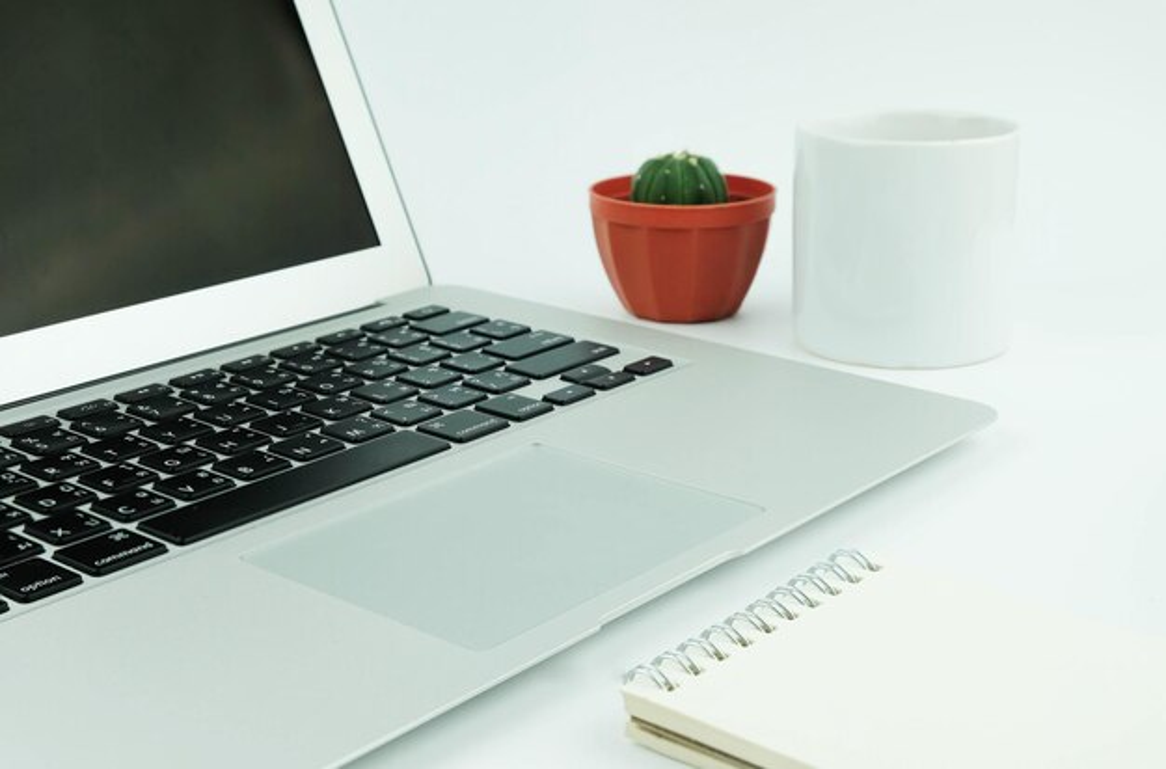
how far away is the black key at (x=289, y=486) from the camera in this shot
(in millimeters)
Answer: The black key at (x=289, y=486) sits about 639mm away.
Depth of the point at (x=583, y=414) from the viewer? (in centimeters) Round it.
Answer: 71cm or so.
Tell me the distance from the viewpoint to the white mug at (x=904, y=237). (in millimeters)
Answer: The white mug at (x=904, y=237) sits about 776mm away.
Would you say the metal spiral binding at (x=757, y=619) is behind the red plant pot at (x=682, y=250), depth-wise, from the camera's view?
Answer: No.
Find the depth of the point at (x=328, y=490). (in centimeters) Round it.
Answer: Roughly 64cm from the viewpoint.
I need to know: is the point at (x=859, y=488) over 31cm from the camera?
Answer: Yes.
